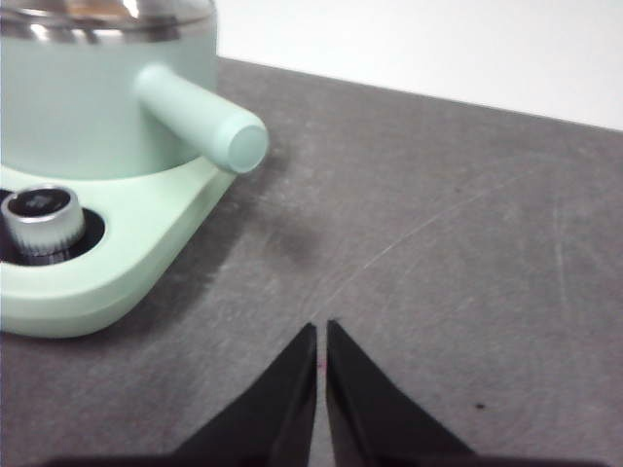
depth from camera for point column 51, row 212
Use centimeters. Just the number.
20.6
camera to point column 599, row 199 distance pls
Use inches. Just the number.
18.2
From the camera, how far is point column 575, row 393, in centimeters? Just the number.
25.5
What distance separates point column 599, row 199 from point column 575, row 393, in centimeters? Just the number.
28.2
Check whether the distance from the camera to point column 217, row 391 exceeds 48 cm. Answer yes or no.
no
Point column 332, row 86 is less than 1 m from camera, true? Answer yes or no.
yes
